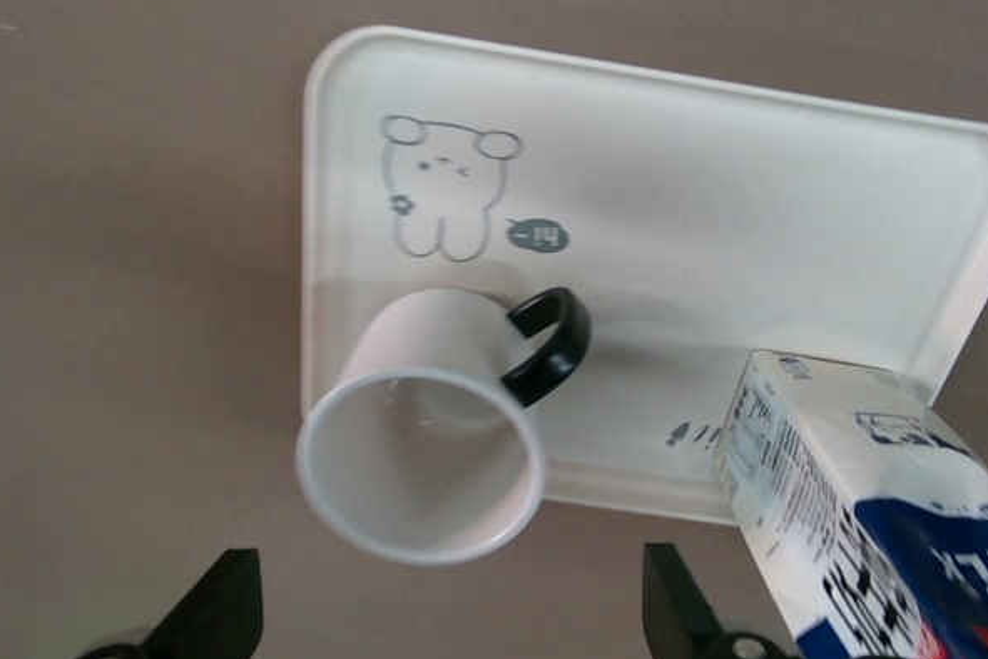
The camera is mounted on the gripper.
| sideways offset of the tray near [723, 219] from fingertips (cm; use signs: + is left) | -11.0 |
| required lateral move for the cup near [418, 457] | left |
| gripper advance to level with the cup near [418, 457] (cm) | 14.3 |
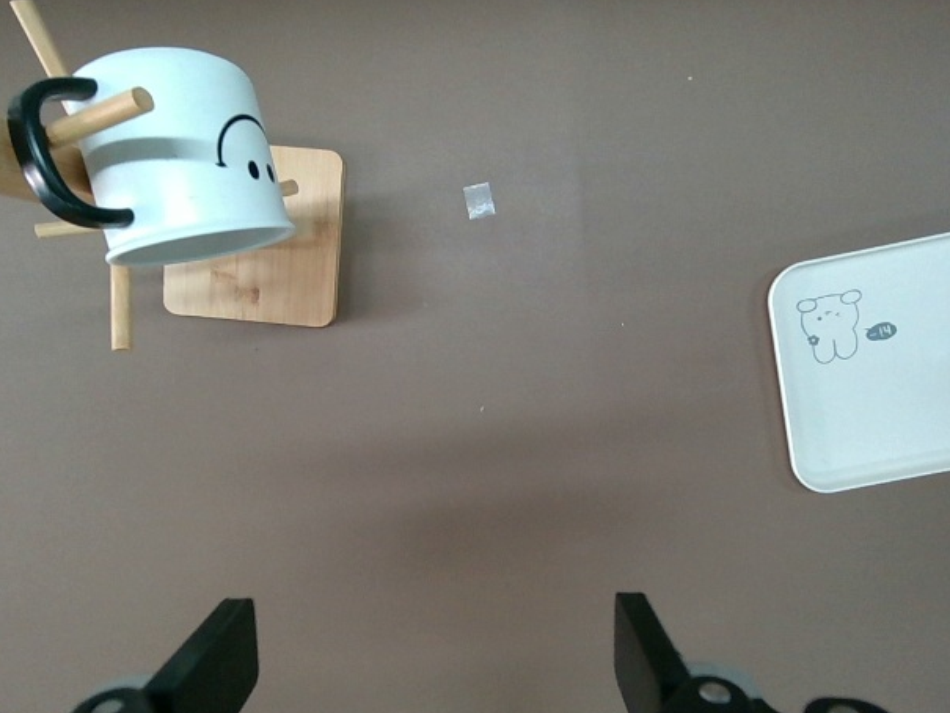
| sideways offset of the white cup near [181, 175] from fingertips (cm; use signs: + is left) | +12.7 |
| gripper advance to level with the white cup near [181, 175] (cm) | 12.8 |
